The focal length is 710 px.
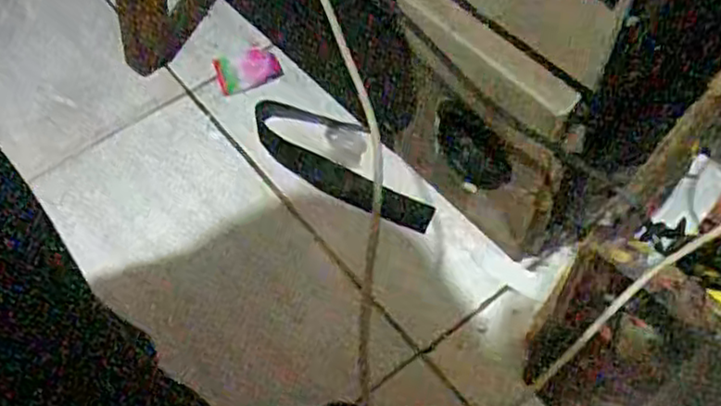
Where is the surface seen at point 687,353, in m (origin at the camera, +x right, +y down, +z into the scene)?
(0.191, 0.088, 0.415)

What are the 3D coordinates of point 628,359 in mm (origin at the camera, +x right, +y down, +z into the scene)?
(173, 101, 459)

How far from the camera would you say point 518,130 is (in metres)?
0.562

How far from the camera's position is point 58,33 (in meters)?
0.864

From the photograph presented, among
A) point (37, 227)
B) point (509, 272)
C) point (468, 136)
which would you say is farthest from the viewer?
point (509, 272)

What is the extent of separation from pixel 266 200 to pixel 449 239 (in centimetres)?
19.5

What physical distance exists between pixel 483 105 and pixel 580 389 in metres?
0.230

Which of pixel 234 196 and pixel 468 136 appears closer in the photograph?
pixel 468 136

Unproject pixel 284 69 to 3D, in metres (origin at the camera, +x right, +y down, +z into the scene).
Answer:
(-0.094, -0.165, 0.876)

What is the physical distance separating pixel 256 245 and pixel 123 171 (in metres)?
0.206

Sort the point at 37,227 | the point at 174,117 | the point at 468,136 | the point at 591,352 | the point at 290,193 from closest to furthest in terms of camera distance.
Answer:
the point at 37,227, the point at 591,352, the point at 468,136, the point at 290,193, the point at 174,117

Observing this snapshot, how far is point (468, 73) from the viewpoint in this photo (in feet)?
1.807

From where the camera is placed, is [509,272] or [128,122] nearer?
[509,272]

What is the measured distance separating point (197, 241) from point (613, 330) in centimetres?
44.5

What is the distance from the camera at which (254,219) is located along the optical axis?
73.0 centimetres

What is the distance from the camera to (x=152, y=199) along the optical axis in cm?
78.3

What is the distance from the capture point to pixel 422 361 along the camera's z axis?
0.651 m

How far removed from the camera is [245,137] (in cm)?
81.0

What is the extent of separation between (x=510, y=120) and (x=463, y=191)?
0.444 feet

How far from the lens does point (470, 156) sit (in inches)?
24.89

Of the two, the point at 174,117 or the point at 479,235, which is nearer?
the point at 479,235

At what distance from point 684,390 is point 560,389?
0.426 ft

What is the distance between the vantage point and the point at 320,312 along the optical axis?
68.0 cm
